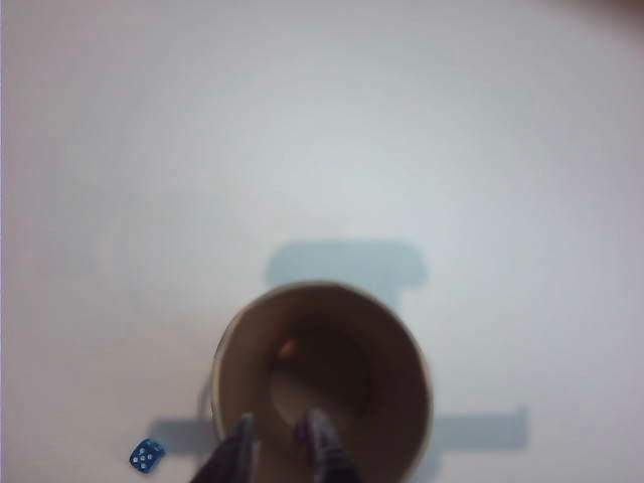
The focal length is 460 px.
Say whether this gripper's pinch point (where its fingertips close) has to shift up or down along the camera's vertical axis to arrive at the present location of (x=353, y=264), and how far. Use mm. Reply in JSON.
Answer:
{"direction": "up", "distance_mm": 23}

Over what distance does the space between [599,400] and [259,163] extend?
0.768 feet

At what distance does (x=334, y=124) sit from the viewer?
0.944 ft

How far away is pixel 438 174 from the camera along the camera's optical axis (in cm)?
28.1

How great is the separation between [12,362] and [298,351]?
15.2 centimetres

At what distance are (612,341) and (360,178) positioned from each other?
170mm

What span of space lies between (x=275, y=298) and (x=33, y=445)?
0.169m

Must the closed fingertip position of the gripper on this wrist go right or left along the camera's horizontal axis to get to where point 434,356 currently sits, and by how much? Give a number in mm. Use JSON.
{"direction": "right", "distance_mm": 68}

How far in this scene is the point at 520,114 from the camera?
0.964 ft

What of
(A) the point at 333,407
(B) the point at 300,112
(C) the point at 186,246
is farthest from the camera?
(B) the point at 300,112

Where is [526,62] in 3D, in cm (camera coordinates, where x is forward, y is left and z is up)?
(30.4, -13.1, 11.7)

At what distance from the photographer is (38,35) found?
29.7 centimetres

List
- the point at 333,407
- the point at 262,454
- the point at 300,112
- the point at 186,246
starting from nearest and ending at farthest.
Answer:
the point at 262,454 → the point at 333,407 → the point at 186,246 → the point at 300,112

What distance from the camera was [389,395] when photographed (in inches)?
7.74

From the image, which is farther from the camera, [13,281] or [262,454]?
[13,281]

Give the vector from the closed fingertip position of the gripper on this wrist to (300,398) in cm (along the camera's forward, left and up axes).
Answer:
(14.3, 0.5, -4.6)

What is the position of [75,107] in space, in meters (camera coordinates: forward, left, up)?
(0.285, 0.156, 0.082)

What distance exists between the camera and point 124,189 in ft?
0.892

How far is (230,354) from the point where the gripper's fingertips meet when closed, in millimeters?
78

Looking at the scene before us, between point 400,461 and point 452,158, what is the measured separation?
0.186 meters

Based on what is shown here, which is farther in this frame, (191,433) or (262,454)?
(191,433)

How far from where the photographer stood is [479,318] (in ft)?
0.852

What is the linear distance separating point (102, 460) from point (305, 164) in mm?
193

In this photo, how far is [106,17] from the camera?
302mm

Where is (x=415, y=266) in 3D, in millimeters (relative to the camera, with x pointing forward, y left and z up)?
(266, -51, -15)

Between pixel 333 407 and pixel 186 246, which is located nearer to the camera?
pixel 333 407

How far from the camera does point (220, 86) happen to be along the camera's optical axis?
0.957 ft
